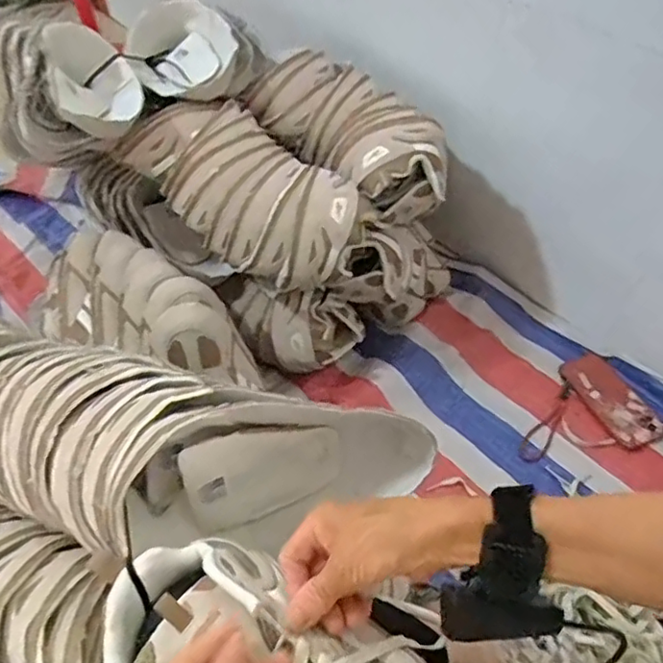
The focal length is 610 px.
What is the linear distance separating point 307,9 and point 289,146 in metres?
0.31

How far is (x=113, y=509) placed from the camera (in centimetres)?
43.5

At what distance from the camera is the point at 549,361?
3.101 ft

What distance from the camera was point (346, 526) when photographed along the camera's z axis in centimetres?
37.2

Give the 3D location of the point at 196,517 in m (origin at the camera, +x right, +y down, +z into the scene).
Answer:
(-0.111, 0.153, 0.503)

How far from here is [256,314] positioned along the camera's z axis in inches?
34.46

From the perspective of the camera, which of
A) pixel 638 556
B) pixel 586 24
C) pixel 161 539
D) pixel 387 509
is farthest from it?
pixel 586 24

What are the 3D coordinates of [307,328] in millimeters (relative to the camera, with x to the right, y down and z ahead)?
(-33, -5, 856)

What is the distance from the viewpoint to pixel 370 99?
869mm

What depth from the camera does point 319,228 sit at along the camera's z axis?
734 millimetres

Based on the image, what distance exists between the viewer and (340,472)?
52.6 cm

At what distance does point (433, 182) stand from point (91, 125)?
1.431ft

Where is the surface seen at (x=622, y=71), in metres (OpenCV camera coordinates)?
(0.298, -0.266, 0.626)

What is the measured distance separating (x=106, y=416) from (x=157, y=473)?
3.14 inches

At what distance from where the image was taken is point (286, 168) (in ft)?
2.59

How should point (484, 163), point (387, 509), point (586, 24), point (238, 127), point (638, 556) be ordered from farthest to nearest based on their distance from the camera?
1. point (484, 163)
2. point (238, 127)
3. point (586, 24)
4. point (387, 509)
5. point (638, 556)

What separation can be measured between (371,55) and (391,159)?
323 millimetres

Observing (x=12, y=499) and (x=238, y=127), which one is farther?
(x=238, y=127)

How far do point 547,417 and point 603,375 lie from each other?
109 millimetres

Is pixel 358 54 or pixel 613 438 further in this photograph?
pixel 358 54

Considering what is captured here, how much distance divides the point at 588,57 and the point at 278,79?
410mm

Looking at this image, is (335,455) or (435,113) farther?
(435,113)

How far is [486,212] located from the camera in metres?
1.01
